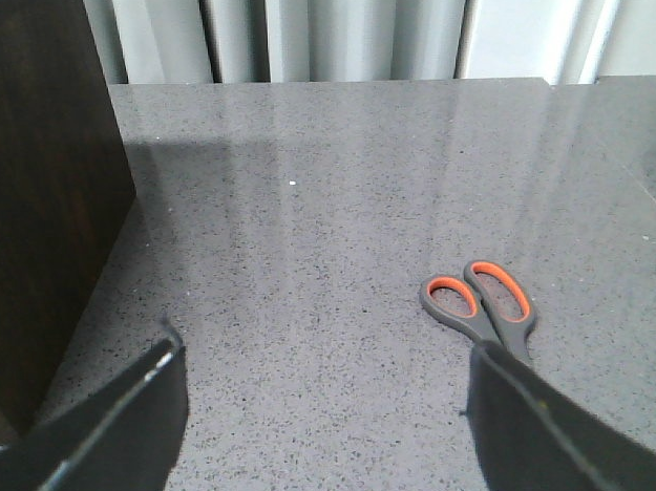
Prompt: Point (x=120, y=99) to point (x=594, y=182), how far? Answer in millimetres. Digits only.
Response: 559

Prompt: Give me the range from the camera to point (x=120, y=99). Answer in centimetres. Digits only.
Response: 65.0

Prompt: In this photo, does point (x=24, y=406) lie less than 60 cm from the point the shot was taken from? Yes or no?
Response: yes

